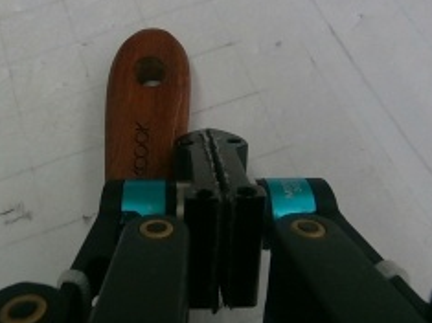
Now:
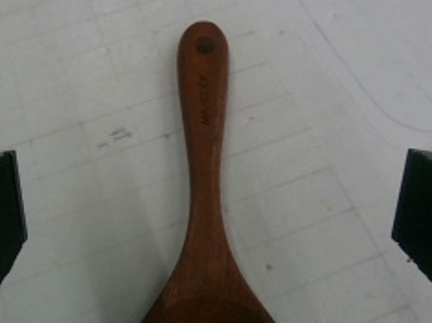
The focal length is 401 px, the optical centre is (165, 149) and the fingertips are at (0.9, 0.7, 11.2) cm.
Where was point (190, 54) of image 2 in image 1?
[125, 85]
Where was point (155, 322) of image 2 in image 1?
out of view
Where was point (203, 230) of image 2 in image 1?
out of view
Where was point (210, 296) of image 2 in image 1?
out of view
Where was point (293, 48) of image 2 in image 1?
[295, 70]
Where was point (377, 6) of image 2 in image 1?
[429, 2]
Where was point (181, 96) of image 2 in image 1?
[106, 156]
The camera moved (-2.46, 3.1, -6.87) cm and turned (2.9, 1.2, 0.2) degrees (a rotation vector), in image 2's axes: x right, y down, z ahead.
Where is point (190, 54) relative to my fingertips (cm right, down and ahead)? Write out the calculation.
Same point in image 1: (125, 85)
Lens distortion: small
Corrected for the turn = (125, 85) rotated by (-2.9, -1.2, -0.2) degrees = (117, 106)
Shift in x = 117 - 190 = -73 px
Pixels from centre = 117 - 165 = -48 px
Depth = (focal length * move right - pixels from centre * move ahead) / shift = (401 * (-2.46) - (-48) * (-6.87)) / (-73) = (-986.46 - 329.76) / (-73) = -1316.22 / (-73) = 18.0 cm
Right of the camera = (x - centre x) * depth / focal length = (190 - 165) * 18.0 / 401 = 1.1 cm
Down from the camera = (y - centre y) * depth / focal length = (54 - 149) * 18.0 / 401 = -4.3 cm
Offset = (right, down, depth) - fingertips = (1.1, -4.3, 18.0) - (0.9, 0.7, 11.2) = (0.2, -5.0, 6.8) cm
Between the fingers? no
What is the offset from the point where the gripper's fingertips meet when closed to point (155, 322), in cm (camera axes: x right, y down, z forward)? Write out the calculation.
Same point in image 1: out of view, so can't triangulate
Depth by eye ~ 13.8 cm
Right of the camera = (x - centre x) * depth / focal length = (155 - 165) * 13.8 / 401 = -0.3 cm
Down from the camera = (y - centre y) * depth / focal length = (322 - 149) * 13.8 / 401 = 6.0 cm
Offset = (right, down, depth) - fingertips = (-0.3, 6.0, 13.8) - (0.9, 0.7, 11.2) = (-1.2, 5.3, 2.6) cm
Between the fingers? no
